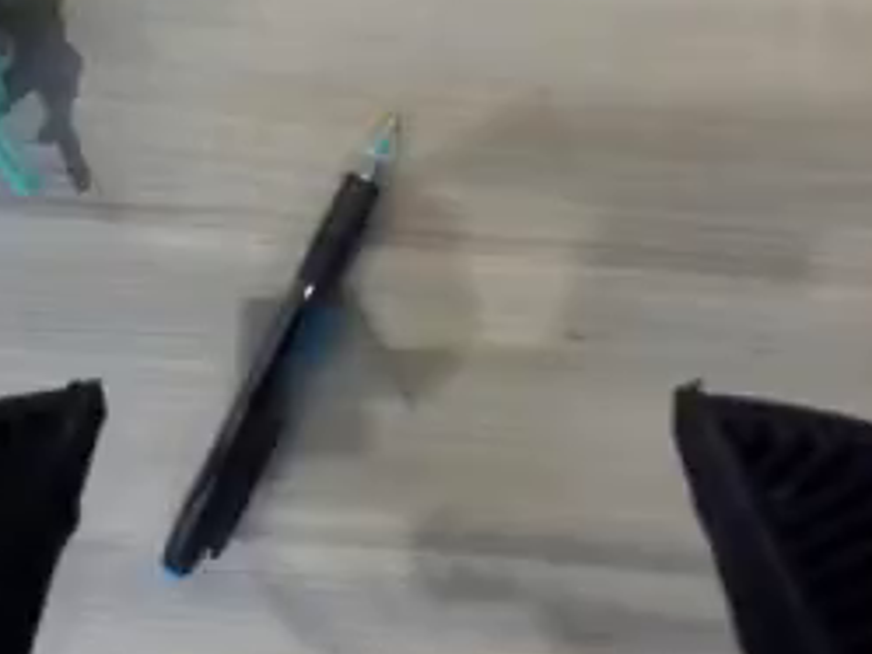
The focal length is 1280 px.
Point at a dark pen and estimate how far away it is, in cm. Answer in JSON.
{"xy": [257, 421], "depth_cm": 37.2}
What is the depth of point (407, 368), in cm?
37.6
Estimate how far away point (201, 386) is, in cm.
37.9
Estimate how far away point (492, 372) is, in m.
0.375
